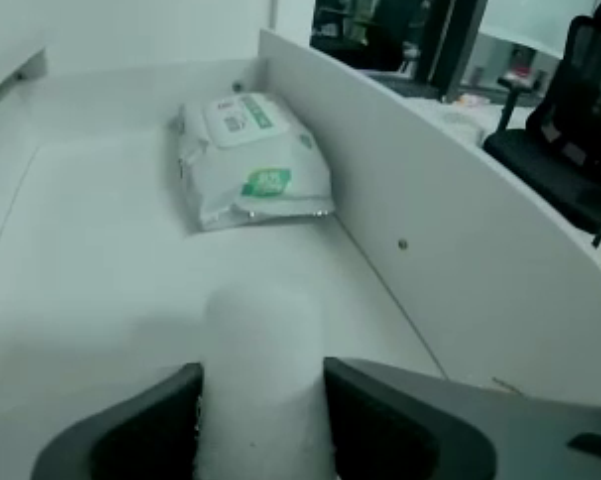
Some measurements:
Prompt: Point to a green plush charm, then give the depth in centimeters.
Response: not visible

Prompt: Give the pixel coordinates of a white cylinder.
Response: x=264, y=350

